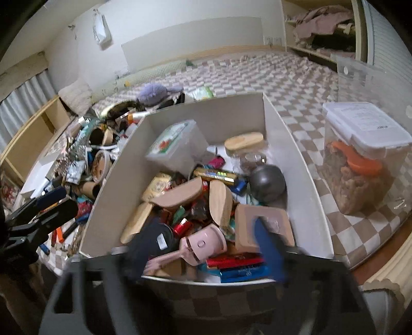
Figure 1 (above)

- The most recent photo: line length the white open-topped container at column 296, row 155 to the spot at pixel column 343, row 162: 107 millimetres
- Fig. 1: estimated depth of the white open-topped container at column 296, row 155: 157 millimetres
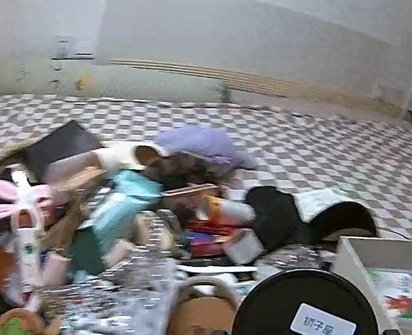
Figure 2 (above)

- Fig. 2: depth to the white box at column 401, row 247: 407 millimetres
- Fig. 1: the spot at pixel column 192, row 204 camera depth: 228 millimetres
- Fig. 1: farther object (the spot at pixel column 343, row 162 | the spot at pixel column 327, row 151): the spot at pixel column 327, row 151
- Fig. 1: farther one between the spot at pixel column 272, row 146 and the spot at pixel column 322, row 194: the spot at pixel column 272, row 146
